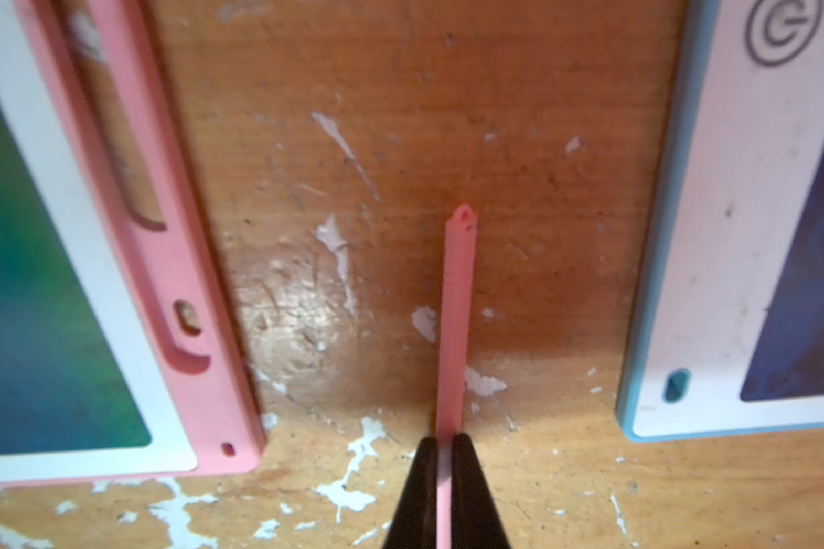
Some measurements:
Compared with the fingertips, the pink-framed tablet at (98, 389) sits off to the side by 3.3in to the left.
